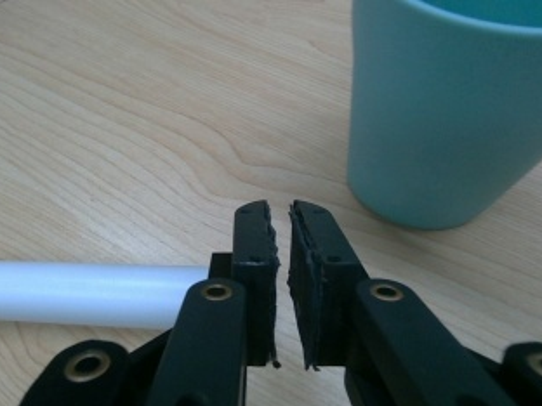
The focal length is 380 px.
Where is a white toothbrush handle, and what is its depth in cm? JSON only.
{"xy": [108, 295], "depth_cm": 14.6}
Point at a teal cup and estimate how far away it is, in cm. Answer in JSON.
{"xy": [485, 75], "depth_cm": 9.4}
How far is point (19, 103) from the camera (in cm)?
24.5
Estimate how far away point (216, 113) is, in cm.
22.3
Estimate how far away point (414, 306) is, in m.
0.065
